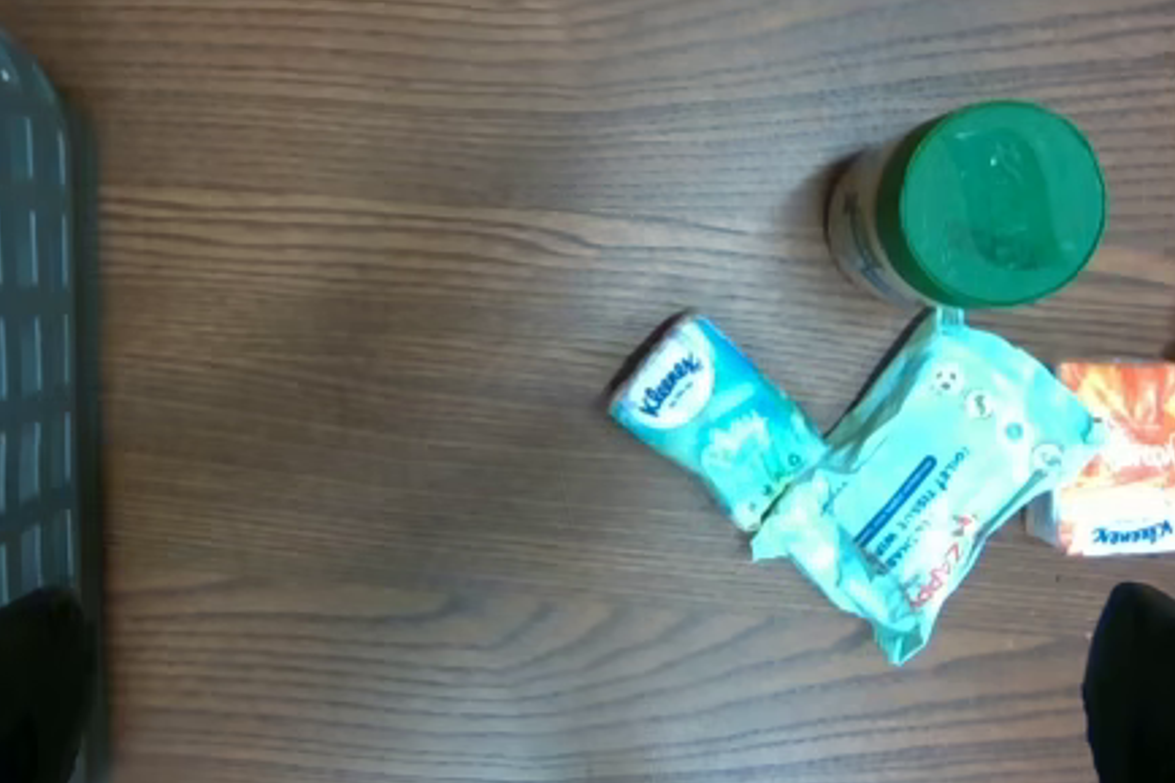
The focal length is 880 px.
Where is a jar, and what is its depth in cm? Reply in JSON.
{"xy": [965, 226], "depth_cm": 27.3}
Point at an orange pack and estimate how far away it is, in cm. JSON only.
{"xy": [1119, 513], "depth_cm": 33.1}
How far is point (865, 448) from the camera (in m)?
0.337
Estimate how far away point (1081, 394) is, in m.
0.333
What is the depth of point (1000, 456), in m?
0.328
